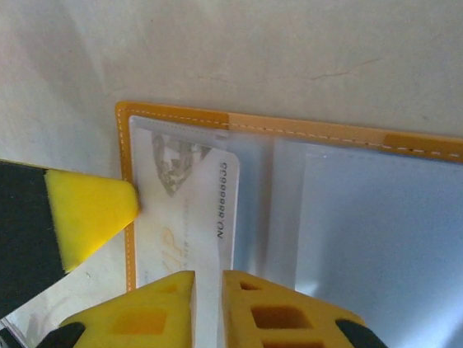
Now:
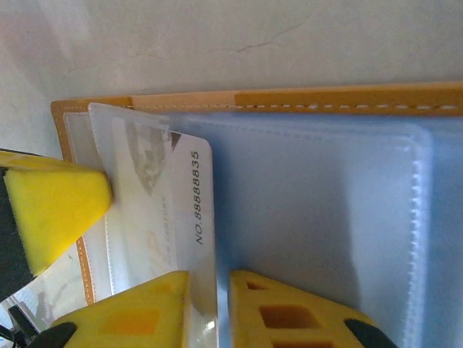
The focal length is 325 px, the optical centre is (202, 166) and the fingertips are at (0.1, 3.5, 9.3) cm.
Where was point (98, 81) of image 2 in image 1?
[151, 100]
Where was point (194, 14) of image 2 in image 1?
[268, 45]
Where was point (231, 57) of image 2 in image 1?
[304, 84]
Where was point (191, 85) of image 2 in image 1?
[257, 107]
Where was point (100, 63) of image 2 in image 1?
[155, 84]
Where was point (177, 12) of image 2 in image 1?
[249, 42]
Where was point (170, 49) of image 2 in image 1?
[237, 74]
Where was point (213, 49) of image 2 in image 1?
[285, 76]
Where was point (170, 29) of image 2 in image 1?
[240, 56]
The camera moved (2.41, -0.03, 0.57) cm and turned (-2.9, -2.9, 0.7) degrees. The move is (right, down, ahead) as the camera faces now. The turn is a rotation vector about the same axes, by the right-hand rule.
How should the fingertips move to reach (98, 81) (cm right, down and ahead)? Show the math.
Same point in image 1: (151, 100)
Lens distortion: small
With the camera's turn undone = (151, 100) rotated by (2.9, 2.9, -0.7) degrees = (166, 84)
Shift in x = 166 - 98 = 68 px
Pixels from centre = 166 - 202 = -36 px
Depth = (focal length × move right - pixels from centre × move ahead) / shift = (325 × 2.41 - (-36) × 0.57) / 68 = (783.25 - (-20.52)) / 68 = 803.77 / 68 = 11.8 cm
Right of the camera = (x - centre x) × depth / focal length = (98 - 202) × 11.8 / 325 = -3.8 cm
Down from the camera = (y - centre y) × depth / focal length = (81 - 166) × 11.8 / 325 = -3.1 cm
Offset = (right, down, depth) - fingertips = (-3.8, -3.1, 11.8) - (0.1, 3.5, 9.3) = (-3.9, -6.6, 2.5) cm
Between the fingers? no
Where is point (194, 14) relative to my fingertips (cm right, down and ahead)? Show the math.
Same point in image 1: (268, 45)
Lens distortion: small
With the camera's turn undone = (268, 45) rotated by (2.9, 2.9, -0.7) degrees = (285, 23)
Shift in x = 285 - 194 = 91 px
Pixels from centre = 285 - 202 = 83 px
Depth = (focal length × move right - pixels from centre × move ahead) / shift = (325 × 2.41 - 83 × 0.57) / 91 = (783.25 - 47.31) / 91 = 735.94 / 91 = 8.1 cm
Right of the camera = (x - centre x) × depth / focal length = (194 - 202) × 8.1 / 325 = -0.2 cm
Down from the camera = (y - centre y) × depth / focal length = (14 - 166) × 8.1 / 325 = -3.8 cm
Offset = (right, down, depth) - fingertips = (-0.2, -3.8, 8.1) - (0.1, 3.5, 9.3) = (-0.3, -7.3, -1.2) cm
Between the fingers? no
